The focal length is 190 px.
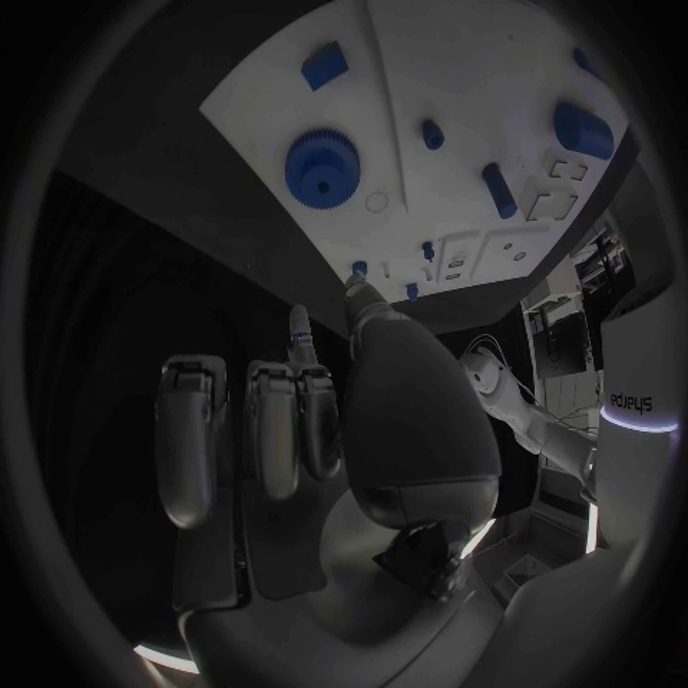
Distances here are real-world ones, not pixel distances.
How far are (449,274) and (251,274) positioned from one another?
31.2cm

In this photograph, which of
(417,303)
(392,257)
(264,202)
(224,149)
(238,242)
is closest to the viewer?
(224,149)

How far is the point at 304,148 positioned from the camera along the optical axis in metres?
0.107

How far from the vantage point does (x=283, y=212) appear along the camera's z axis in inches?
6.99

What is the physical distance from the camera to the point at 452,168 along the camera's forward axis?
0.117 m

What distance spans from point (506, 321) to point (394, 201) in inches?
60.78

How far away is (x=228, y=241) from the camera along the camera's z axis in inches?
7.79

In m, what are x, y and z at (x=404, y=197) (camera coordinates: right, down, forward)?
(0.061, -0.109, 0.153)

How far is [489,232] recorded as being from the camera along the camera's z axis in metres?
0.194

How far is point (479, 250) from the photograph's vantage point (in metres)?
0.229

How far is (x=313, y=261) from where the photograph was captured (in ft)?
0.847

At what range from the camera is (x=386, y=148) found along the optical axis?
119 mm

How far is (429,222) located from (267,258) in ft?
0.677

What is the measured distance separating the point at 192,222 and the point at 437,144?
0.235 m

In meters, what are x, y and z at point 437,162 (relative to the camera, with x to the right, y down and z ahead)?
(0.078, -0.114, 0.115)

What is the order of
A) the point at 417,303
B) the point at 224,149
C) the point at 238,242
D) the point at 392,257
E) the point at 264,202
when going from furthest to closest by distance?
the point at 417,303 > the point at 392,257 > the point at 238,242 > the point at 264,202 > the point at 224,149

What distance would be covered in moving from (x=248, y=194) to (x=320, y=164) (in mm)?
83

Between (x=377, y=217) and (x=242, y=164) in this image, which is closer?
(x=242, y=164)

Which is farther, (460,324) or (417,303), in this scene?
(460,324)

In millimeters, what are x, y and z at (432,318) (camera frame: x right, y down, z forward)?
(263, -55, 509)

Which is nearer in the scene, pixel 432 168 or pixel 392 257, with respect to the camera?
pixel 432 168

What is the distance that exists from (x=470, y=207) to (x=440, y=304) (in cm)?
28.0

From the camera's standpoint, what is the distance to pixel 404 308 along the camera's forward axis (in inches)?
16.98
